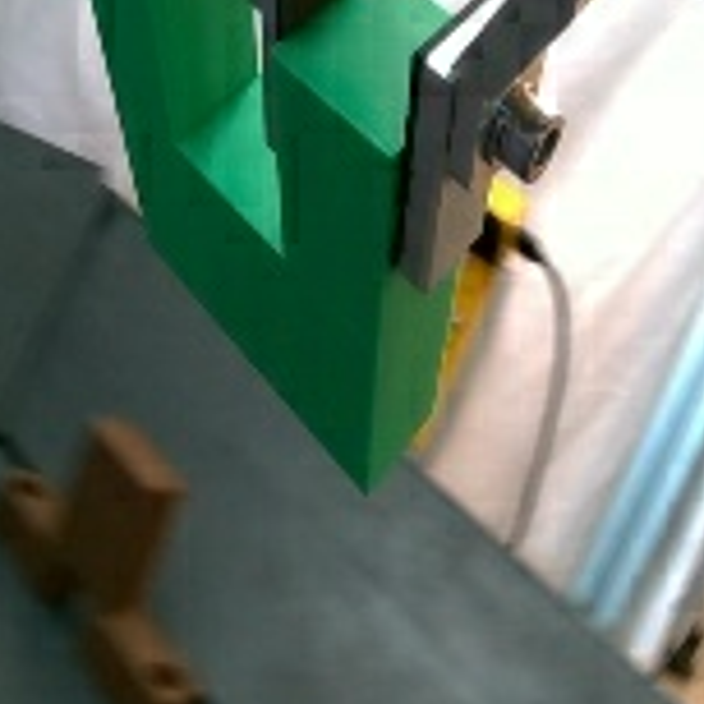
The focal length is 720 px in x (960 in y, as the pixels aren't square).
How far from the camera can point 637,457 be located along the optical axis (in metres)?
0.550

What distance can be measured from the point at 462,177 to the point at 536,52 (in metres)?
0.019

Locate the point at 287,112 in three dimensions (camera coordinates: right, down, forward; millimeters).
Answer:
(-12, -34, 137)

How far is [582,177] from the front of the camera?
59.9 cm

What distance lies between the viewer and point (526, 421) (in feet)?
1.975

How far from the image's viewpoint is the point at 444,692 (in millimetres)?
476

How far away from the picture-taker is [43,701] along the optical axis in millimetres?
402

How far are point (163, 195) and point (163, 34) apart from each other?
0.146 feet

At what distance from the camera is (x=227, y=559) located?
20.50 inches

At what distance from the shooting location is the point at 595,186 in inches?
23.43

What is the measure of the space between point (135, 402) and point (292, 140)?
480 millimetres

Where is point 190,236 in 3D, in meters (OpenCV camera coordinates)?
(-0.046, -0.024, 0.202)

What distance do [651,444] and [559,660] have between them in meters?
0.145

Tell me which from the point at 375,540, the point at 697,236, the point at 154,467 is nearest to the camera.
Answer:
the point at 154,467

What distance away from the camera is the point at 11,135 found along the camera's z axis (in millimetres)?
606

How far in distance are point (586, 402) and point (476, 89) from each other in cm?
51.0

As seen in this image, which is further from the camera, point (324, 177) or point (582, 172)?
point (582, 172)

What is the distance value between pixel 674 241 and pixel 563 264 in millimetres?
84

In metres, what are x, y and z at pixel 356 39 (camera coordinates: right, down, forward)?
(0.001, -0.044, 0.134)

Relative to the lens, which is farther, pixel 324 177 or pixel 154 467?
pixel 154 467

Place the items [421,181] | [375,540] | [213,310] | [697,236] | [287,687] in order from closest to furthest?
1. [421,181]
2. [213,310]
3. [287,687]
4. [375,540]
5. [697,236]

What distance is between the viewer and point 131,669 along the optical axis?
16.59 inches
